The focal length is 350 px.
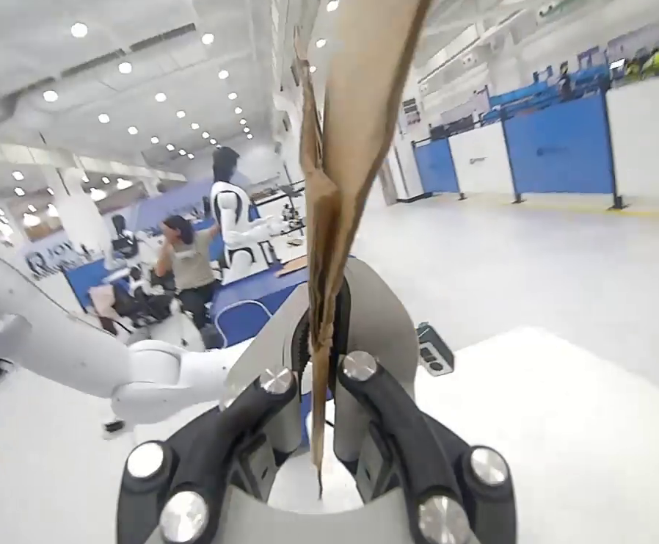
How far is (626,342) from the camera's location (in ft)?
5.656

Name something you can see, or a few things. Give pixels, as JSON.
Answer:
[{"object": "cardboard", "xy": [341, 153]}]

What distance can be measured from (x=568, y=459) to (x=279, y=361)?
2.026 ft

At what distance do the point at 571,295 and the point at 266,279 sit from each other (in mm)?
1947

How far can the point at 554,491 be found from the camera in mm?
482

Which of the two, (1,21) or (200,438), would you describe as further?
(1,21)

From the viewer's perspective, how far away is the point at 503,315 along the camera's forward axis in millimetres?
2301

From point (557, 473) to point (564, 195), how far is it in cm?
455.3

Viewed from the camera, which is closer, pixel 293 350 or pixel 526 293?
pixel 293 350

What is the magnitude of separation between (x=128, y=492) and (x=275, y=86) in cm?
785.6

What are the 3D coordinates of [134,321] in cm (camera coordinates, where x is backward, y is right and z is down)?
(-403.5, -229.6, 58.2)

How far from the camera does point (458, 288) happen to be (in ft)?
9.386

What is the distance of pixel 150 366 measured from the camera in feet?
1.784

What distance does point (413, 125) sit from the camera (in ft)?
18.820

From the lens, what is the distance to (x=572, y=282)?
2.408m

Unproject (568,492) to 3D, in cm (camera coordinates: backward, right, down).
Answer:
(-47.6, 33.5, 30.5)

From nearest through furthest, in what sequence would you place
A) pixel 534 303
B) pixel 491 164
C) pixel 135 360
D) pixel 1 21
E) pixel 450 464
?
1. pixel 450 464
2. pixel 135 360
3. pixel 534 303
4. pixel 1 21
5. pixel 491 164

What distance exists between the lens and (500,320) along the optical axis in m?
2.242
